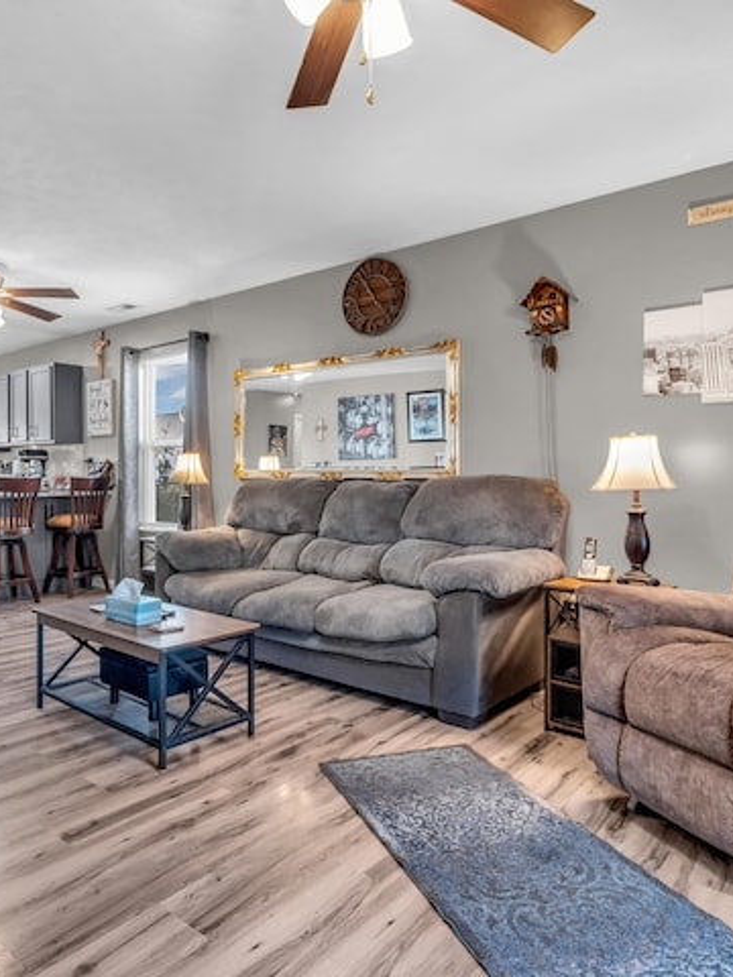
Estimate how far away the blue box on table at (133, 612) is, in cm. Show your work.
Endpoints: (104, 610), (163, 611)
Real span ≈ 23.7 cm
Span in pixels = √((163 − 104)² + (611 − 610)²) = 59 px
Focal length ≈ 680 px
Distance from the camera = focal length × real span / span in pixels = 680 × 23.7 / 59 = 273.2 cm
